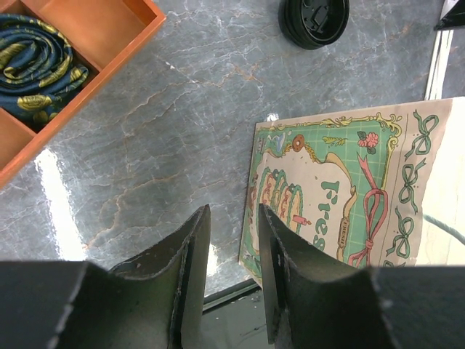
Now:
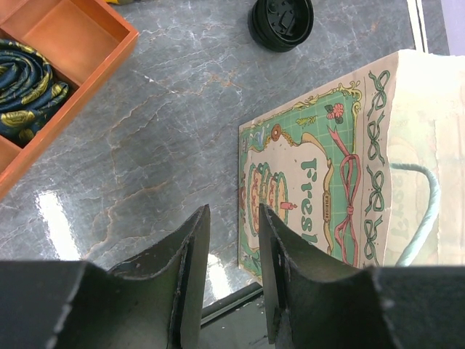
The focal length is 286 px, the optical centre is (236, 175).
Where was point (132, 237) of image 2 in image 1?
[138, 226]
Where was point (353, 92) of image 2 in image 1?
[392, 126]
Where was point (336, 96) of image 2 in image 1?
[371, 124]
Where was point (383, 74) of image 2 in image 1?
[430, 118]
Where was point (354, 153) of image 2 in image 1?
[383, 189]
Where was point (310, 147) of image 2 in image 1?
[334, 168]
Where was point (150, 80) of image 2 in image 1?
[171, 67]
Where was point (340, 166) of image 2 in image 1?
[364, 197]
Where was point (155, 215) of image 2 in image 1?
[162, 207]
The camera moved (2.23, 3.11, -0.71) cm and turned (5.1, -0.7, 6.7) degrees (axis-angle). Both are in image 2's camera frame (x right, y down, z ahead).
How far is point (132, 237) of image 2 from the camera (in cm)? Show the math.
In image 1: (138, 226)
Lens distortion: small
Without the rotation = (138, 226) rotated by (-5.1, 0.7, -6.7) degrees = (148, 264)
Parallax in y = 264 − 237 = 27 px
Pixels from centre = 264 − 175 = 89 px
Depth = (focal length × move down − pixels from centre × move ahead) ÷ parallax = (286 × 3.11 − 89 × (-0.71)) ÷ 27 = (889.46 − (-63.19)) ÷ 27 = 952.65 ÷ 27 = 35.3 cm
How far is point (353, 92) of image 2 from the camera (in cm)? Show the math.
In image 1: (392, 126)
Lens distortion: small
Without the rotation = (392, 126) rotated by (-5.1, 0.7, -6.7) degrees = (389, 134)
Parallax in y = 134 − 92 = 42 px
Pixels from centre = 134 − 175 = -41 px
Depth = (focal length × move down − pixels from centre × move ahead) ÷ parallax = (286 × 3.11 − (-41) × (-0.71)) ÷ 42 = (889.46 − 29.11) ÷ 42 = 860.35 ÷ 42 = 20.5 cm
